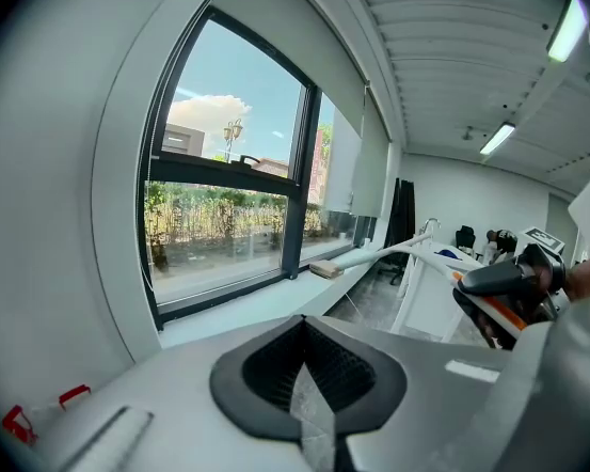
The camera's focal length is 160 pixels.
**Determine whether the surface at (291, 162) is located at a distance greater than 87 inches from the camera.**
No.

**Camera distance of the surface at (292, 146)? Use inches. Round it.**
38 inches from the camera.

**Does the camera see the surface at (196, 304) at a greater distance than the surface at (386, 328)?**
No.

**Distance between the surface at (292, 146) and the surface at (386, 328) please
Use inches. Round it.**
They're about 65 inches apart.

